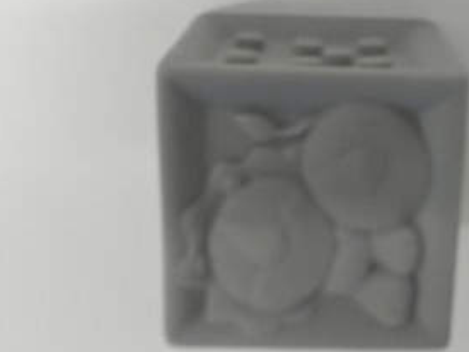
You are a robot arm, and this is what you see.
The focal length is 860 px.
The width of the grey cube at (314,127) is 5.3 cm.
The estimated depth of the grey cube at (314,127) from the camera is 15.3 cm.
